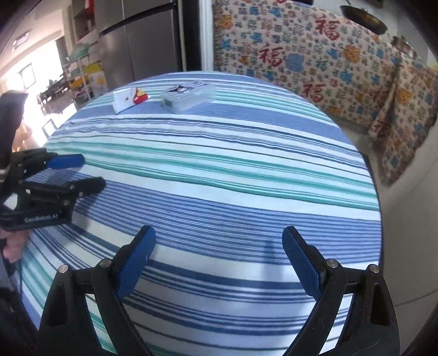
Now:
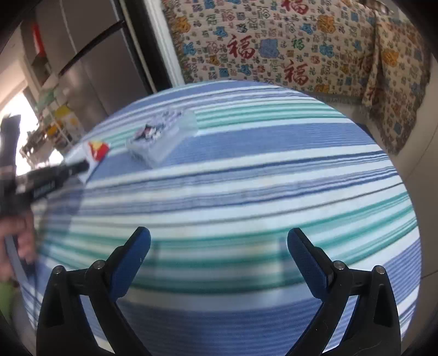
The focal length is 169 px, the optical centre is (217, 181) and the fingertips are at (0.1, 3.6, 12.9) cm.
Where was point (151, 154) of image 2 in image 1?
[178, 104]
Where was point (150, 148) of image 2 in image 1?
[179, 98]
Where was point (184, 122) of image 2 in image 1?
[207, 90]
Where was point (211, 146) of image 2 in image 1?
[221, 110]
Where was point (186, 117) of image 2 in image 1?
[209, 87]
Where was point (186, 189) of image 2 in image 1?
[196, 127]
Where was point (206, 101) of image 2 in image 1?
[227, 85]
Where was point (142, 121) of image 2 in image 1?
[174, 85]
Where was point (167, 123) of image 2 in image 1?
[195, 87]
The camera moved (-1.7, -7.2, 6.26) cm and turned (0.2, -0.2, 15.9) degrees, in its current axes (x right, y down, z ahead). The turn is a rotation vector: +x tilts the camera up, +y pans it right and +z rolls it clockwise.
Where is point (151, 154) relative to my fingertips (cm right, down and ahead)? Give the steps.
Same point in image 1: (178, 104)
Lens distortion: too large to triangulate
Depth: about 17.4 cm
Right of the camera: about -7.2 cm
Down from the camera: about -2.9 cm
Offset = (right, down, depth) - fingertips = (-7.2, -2.9, 17.4) - (0.1, 3.6, 12.9) = (-7.3, -6.5, 4.5) cm
Between the fingers? no
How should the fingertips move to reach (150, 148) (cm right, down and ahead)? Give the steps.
Same point in image 1: (179, 98)
Lens distortion: too large to triangulate
Depth: about 17.1 cm
Right of the camera: about -7.3 cm
Down from the camera: about -3.5 cm
Offset = (right, down, depth) - fingertips = (-7.3, -3.5, 17.1) - (0.1, 3.6, 12.9) = (-7.4, -7.1, 4.2) cm
Between the fingers? no
